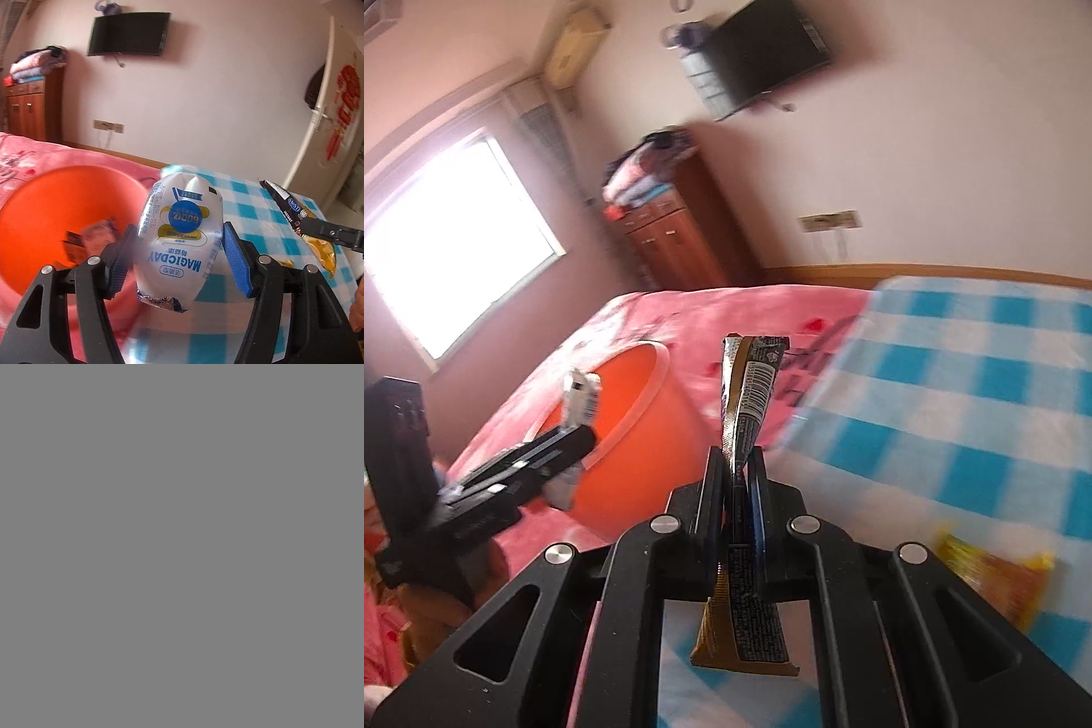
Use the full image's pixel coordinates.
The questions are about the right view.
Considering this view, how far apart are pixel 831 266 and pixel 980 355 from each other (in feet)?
5.46

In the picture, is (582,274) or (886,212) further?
(582,274)

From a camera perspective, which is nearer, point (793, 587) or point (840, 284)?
point (793, 587)

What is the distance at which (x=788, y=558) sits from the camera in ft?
0.23

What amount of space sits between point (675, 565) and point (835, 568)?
36 mm

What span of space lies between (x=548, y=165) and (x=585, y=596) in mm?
3037

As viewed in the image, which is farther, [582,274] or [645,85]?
[582,274]

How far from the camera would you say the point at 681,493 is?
97 mm

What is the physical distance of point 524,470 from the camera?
15.4 cm

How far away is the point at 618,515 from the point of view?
27.7 cm

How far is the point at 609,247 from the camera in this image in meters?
2.66

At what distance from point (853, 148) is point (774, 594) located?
1.60 meters

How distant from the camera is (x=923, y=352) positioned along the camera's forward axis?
33.4 cm

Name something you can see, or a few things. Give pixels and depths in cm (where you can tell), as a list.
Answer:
- orange-yellow packet [990, 570]: 13.6 cm
- thin dark-and-gold sachet [747, 415]: 12.4 cm
- white bag [582, 397]: 19.4 cm
- bright window [458, 241]
- bin [637, 447]: 26.9 cm

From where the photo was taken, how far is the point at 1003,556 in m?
0.15

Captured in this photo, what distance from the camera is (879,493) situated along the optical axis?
252 millimetres

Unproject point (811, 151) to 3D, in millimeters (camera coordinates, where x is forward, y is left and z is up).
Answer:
(1358, -383, 996)

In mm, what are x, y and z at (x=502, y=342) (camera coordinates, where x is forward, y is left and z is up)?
(2270, 1750, 174)
